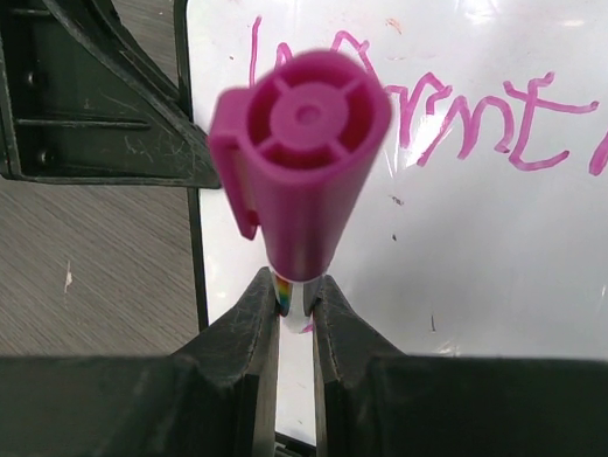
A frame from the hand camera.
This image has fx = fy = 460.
(1) Let me know the depth of the point at (x=298, y=381).
Solution: 19.9 cm or so.
(2) depth of the point at (x=591, y=343)
Solution: I'd say 14.1 cm.
(3) the depth at the point at (x=475, y=120)?
Solution: The depth is 13.9 cm.
(4) Please report the distance between the lens and the point at (x=512, y=30).
Solution: Its depth is about 12.8 cm.
